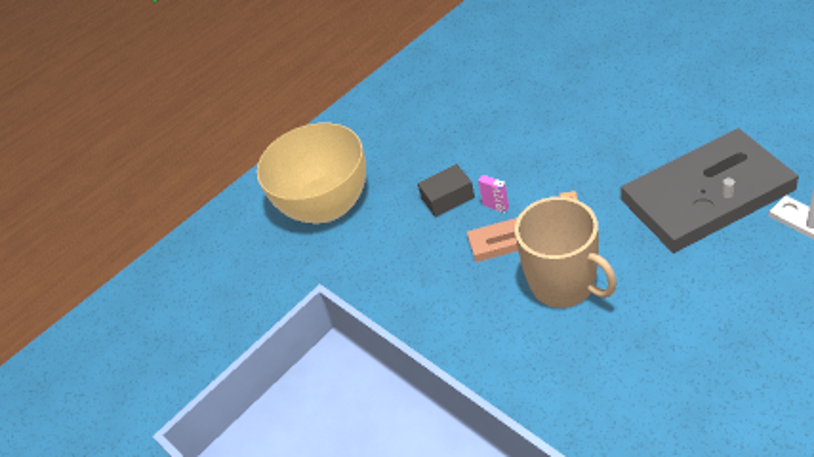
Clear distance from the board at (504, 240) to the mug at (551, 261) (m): 0.03 m
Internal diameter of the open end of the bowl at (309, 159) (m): 0.15 m
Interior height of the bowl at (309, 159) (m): 0.08 m
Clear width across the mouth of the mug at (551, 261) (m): 0.09 m
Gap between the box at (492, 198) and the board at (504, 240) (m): 0.03 m
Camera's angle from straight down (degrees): 43 degrees
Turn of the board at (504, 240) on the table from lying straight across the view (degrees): 10 degrees
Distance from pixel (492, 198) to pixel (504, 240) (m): 0.07 m
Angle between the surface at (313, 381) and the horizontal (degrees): 0 degrees
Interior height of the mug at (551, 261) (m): 0.11 m
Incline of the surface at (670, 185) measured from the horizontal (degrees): 0 degrees
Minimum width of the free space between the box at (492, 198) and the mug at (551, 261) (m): 0.10 m
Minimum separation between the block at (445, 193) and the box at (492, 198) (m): 0.02 m
